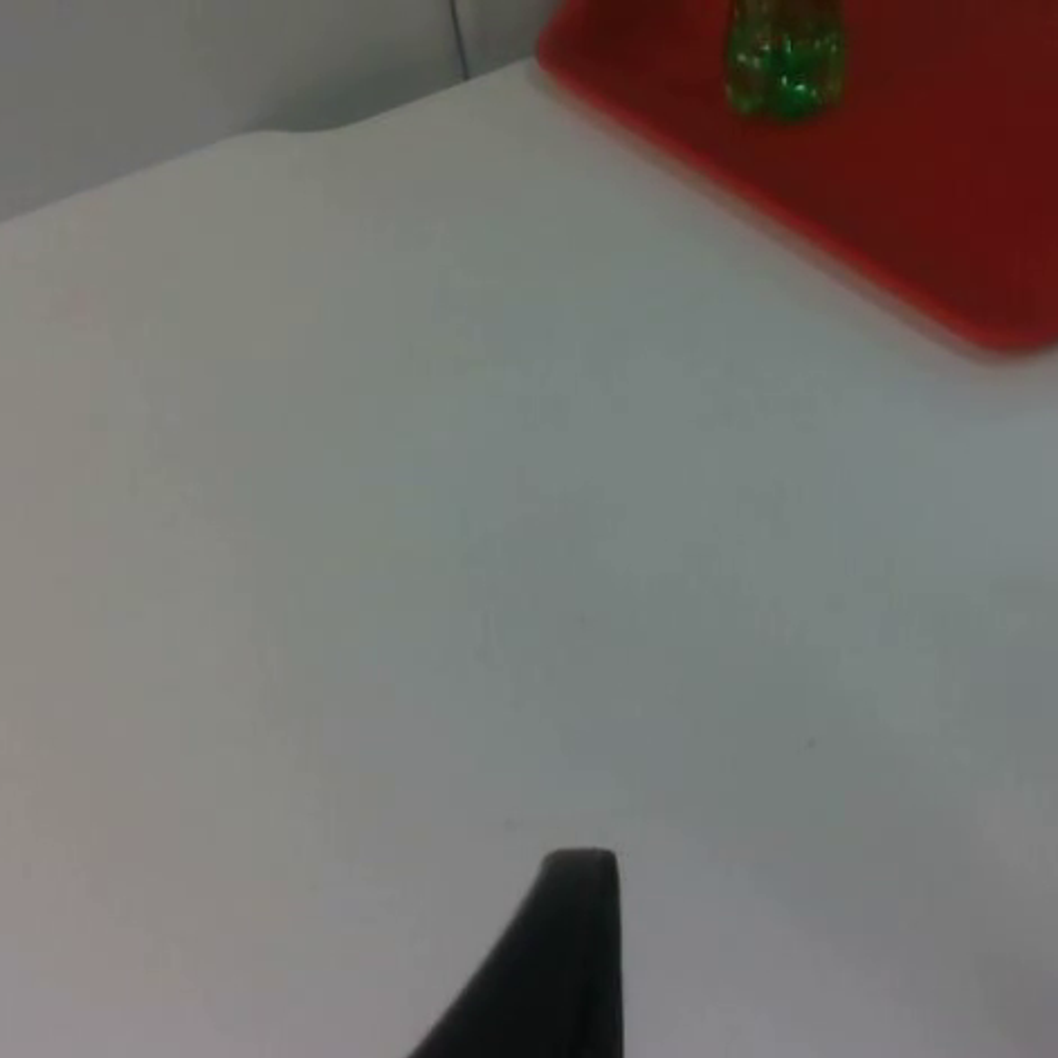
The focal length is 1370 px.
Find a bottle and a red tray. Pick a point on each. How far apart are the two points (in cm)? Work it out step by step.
Bottle: pixel (785, 43), depth ≈ 66.9 cm
Red tray: pixel (1034, 167), depth ≈ 65.4 cm
Gap across the image ≈ 13.3 cm
Depth gap = 66.9 − 65.4 = 1.5 cm
Distance = √(gap across the image² + depth gap²) = √(13.3² + 1.5²) = 13.4 cm
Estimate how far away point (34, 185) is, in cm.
68.8
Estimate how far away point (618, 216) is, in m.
0.657
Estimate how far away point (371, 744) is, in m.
0.471
